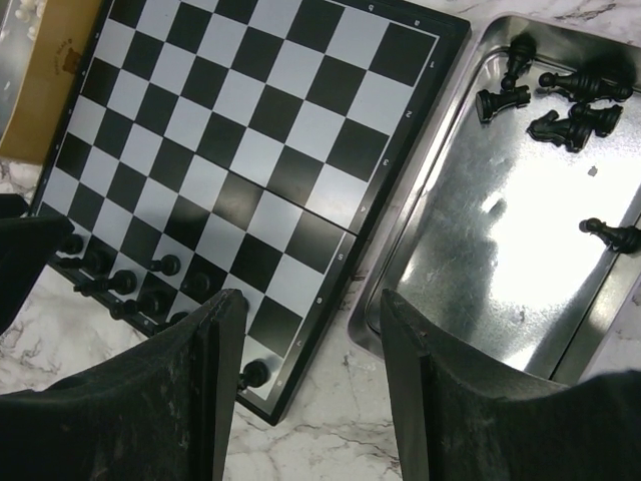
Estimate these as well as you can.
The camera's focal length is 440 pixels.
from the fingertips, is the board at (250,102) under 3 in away No
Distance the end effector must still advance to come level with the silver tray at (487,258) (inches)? 3.1 in along the approach axis.
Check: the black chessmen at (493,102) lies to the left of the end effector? No
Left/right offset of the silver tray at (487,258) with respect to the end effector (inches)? 4.0 in right to line up with the silver tray at (487,258).
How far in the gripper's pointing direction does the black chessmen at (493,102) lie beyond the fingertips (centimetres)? 14.1 cm or so.
